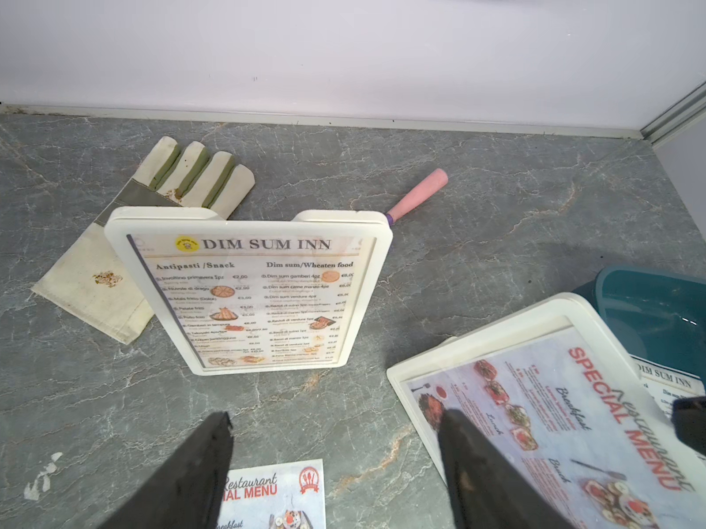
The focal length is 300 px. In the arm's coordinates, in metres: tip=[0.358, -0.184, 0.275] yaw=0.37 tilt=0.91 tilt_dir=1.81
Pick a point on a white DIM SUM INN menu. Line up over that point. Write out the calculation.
White DIM SUM INN menu: at (259, 296)
Where the gripper would land: (292, 413)
Gap right in the picture ≈ -0.035 m
Gap up in the picture ≈ 0.078 m
Picture right, in the arm's axes = (cos(yaw), sin(yaw)) = (cos(0.37), sin(0.37)) = (0.932, 0.362)
Picture up, in the arm's axes = (-sin(yaw), cos(yaw)) = (-0.362, 0.932)
Move = gap right × picture right + gap up × picture up = -0.035 × (0.932, 0.362) + 0.078 × (-0.362, 0.932) = (-0.061, 0.060) m
New position = tip + move = (0.358, -0.184) + (-0.061, 0.060) = (0.297, -0.124) m
Length of the move = √((-0.061)² + 0.060²) = 0.086 m
Lined up to begin with (within 0.02 m)? 0.086 ≥ 0.02, so no
